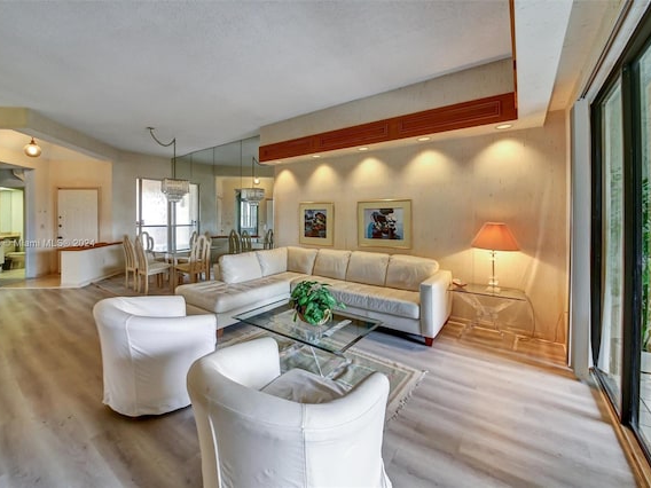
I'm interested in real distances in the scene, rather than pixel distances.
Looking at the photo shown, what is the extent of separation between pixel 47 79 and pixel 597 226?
5879mm

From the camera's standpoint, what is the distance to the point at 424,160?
4.05 m

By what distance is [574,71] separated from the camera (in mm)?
2429

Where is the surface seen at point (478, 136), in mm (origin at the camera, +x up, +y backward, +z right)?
(1307, -3696, 1855)

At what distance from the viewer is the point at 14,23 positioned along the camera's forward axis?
7.79ft

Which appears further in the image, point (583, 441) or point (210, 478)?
point (583, 441)

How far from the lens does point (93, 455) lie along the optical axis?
164 centimetres

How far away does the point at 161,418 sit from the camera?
1.97m

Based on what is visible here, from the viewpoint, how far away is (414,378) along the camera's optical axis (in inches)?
101

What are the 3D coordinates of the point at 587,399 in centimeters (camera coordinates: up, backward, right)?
(-116, -230, 196)

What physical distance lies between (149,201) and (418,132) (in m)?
6.98

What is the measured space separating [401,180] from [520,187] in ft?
4.62

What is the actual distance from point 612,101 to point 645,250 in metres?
1.31

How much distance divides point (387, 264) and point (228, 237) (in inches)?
176

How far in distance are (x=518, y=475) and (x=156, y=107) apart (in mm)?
5524

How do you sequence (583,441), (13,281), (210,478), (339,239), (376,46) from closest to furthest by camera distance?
(210,478) → (583,441) → (376,46) → (339,239) → (13,281)

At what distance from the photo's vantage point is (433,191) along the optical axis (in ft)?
13.1

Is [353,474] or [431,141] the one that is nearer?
[353,474]

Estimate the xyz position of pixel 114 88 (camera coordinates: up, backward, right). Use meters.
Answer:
(1.96, -3.66, -2.68)

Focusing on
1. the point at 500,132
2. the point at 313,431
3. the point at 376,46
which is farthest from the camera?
the point at 500,132

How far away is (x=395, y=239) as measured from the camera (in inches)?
170

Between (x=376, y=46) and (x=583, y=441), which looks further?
(x=376, y=46)

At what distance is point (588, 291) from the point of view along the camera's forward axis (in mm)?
2575
